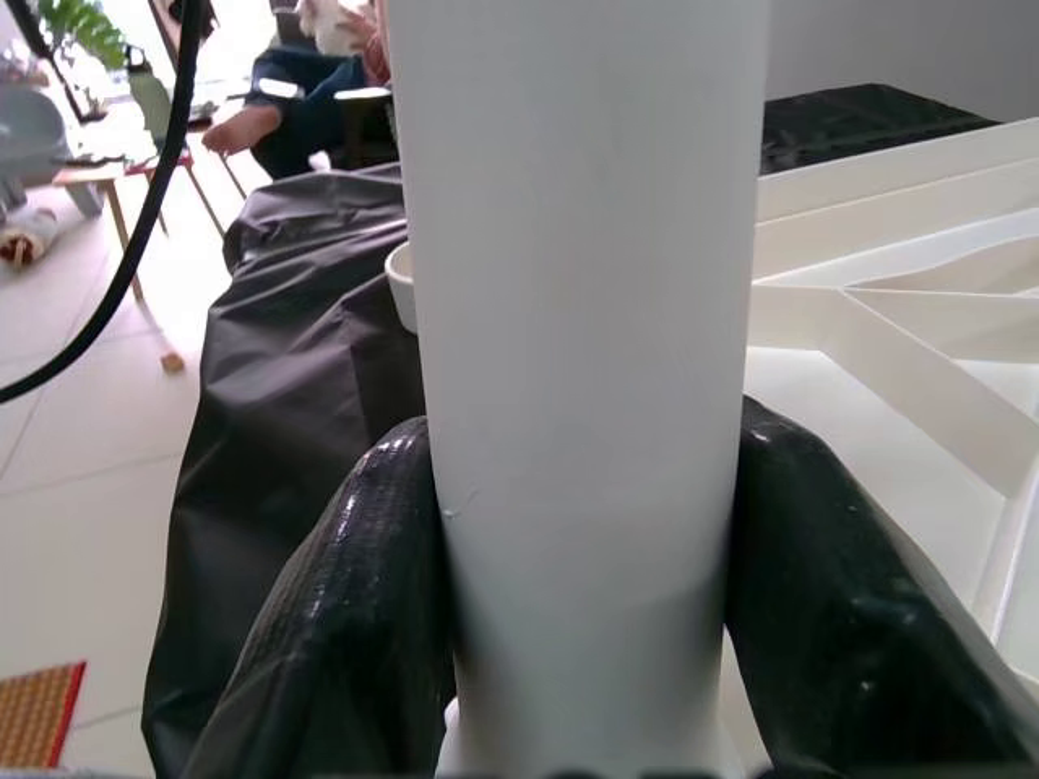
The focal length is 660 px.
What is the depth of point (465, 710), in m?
0.08
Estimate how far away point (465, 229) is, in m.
0.06
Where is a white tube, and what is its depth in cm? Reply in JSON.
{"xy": [582, 133], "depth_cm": 5.6}
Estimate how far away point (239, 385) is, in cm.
33.0
